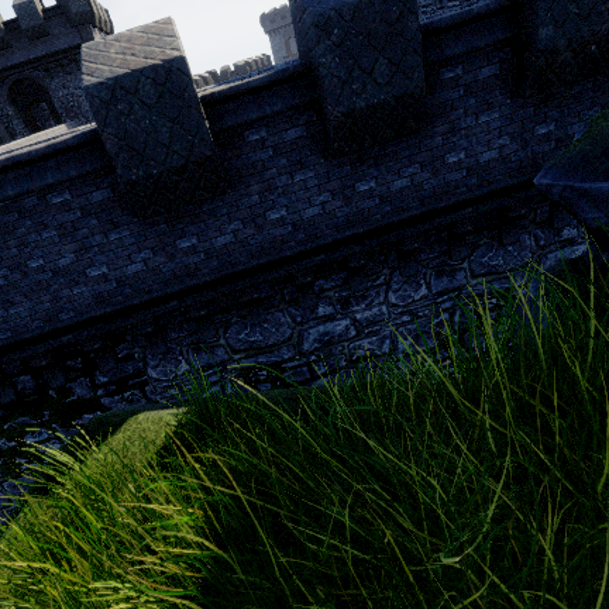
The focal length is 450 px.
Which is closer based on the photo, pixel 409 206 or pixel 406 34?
pixel 406 34

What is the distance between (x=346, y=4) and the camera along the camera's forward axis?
19.9ft

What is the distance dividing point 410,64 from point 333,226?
2.45 m

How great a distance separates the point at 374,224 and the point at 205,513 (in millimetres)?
6576

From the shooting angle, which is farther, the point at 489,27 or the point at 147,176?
the point at 489,27

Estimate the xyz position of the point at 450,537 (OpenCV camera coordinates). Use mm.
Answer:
(468, 754, 1415)

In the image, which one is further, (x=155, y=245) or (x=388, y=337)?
(x=388, y=337)

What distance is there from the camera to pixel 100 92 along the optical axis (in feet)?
19.0

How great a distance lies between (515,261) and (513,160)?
2.24 metres

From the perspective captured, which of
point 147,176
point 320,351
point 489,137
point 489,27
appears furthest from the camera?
point 320,351

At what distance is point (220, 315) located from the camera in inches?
335

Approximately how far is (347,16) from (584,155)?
3317 mm

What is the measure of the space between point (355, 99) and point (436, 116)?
1577 mm

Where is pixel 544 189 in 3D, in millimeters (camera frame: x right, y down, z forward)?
(2604, -1216, 5301)

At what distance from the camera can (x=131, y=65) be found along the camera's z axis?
5.88 metres

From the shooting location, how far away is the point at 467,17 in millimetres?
6954

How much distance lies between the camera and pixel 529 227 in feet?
30.2

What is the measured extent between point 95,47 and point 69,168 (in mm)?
1644

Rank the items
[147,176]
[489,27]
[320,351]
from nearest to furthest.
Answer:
[147,176], [489,27], [320,351]

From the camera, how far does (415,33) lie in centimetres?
637

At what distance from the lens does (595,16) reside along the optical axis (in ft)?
22.4

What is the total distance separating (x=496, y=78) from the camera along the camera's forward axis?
24.2ft

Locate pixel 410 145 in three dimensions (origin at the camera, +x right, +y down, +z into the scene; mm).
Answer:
(1633, -2427, 7502)
